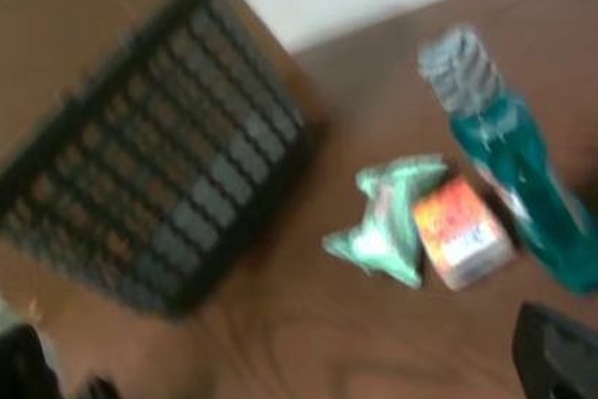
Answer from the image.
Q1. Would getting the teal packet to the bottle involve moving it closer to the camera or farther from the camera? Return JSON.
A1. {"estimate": "closer"}

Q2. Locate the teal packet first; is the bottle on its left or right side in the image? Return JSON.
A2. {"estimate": "right"}

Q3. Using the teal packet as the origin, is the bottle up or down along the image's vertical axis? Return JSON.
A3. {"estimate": "up"}

